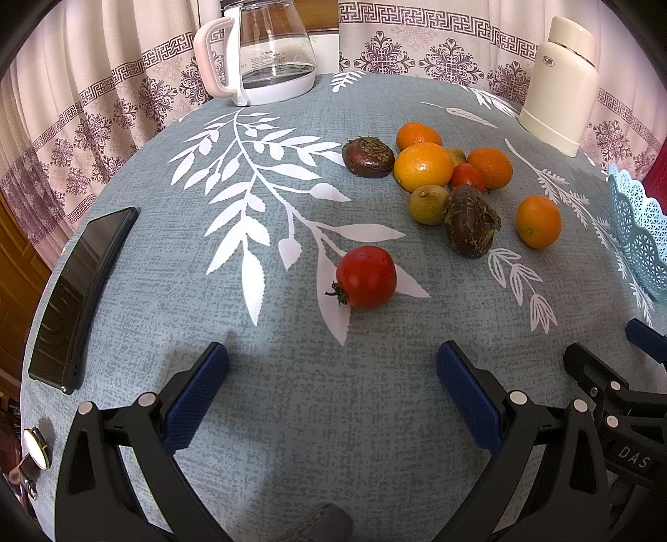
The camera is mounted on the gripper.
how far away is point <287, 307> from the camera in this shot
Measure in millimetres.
about 125mm
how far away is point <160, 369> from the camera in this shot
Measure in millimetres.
about 103mm
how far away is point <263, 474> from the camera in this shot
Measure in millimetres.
about 78mm
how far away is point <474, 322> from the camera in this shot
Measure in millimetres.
about 116mm
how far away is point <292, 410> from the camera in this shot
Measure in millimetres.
about 96mm
